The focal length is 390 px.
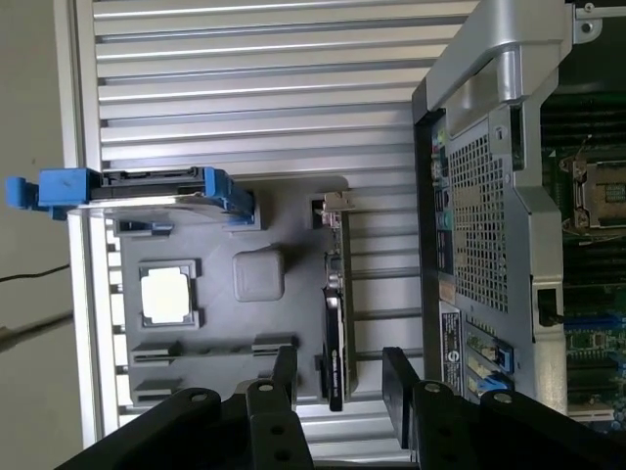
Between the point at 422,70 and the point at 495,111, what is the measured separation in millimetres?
176

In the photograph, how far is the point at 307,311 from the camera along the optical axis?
0.365 m

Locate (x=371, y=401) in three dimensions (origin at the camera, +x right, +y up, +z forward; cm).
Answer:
(5.6, -15.8, 37.3)

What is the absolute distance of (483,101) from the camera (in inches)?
10.01

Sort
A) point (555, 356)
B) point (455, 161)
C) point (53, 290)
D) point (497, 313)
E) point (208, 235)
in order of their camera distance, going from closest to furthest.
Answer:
point (555, 356), point (497, 313), point (455, 161), point (208, 235), point (53, 290)

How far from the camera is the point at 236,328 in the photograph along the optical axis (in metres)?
0.364

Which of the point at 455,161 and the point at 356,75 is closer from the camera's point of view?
the point at 455,161

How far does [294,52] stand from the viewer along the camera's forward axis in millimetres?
365

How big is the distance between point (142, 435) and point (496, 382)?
213 mm

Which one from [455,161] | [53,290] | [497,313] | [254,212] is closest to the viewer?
[497,313]

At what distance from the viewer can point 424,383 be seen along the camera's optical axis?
0.383 feet

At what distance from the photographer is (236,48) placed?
14.35 inches

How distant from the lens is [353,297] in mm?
370

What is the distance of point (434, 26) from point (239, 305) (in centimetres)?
32.1

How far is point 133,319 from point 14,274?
1.181 m

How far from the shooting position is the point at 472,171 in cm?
26.4

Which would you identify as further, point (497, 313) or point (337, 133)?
point (337, 133)

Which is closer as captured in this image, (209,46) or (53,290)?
(209,46)

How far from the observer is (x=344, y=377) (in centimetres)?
29.3

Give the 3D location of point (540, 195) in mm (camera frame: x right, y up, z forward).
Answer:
(122, 23, 206)

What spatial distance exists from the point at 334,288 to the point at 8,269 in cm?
137.1

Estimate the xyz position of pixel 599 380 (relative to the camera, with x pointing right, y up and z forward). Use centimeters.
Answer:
(26.1, -12.9, 34.9)

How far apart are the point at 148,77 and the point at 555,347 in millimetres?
390
